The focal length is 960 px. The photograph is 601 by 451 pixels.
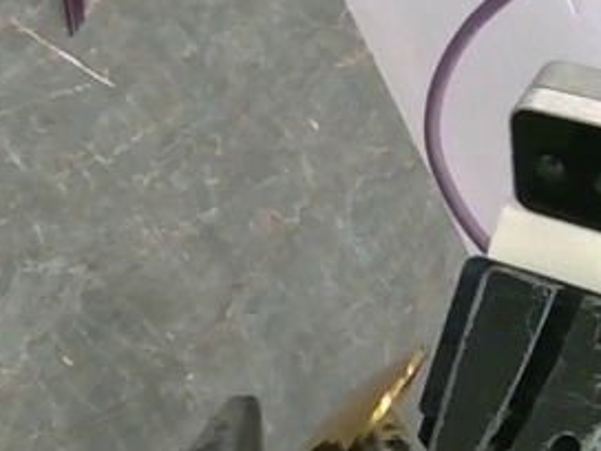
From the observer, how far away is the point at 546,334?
258 millimetres

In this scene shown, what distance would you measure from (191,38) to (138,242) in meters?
0.188

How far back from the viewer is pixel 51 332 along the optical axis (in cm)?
46.0

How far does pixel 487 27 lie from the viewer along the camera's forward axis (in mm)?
842

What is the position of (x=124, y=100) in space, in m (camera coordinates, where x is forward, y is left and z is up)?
(0.576, 0.104, 0.073)

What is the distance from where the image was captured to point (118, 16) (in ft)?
1.991

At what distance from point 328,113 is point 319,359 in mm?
230

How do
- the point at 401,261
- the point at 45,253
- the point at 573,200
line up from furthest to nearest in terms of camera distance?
the point at 401,261 → the point at 45,253 → the point at 573,200

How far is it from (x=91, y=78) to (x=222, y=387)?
194 millimetres

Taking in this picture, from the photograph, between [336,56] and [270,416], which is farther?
[336,56]

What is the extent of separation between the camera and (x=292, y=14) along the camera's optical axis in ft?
2.574

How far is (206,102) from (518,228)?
384mm

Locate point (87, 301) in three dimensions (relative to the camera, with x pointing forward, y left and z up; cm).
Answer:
(48.5, 10.8, -3.9)

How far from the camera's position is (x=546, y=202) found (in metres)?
0.275

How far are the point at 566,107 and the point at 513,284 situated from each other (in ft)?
0.162

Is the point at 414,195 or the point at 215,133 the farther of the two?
the point at 414,195

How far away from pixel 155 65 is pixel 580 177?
39.9 cm

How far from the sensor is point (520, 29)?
0.828 m

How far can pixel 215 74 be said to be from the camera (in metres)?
0.663

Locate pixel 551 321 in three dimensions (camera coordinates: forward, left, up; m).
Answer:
(0.259, -0.069, -0.027)

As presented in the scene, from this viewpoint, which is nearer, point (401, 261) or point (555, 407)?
point (555, 407)

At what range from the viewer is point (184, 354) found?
521mm

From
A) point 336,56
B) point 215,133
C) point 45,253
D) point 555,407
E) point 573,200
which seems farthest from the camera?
point 336,56
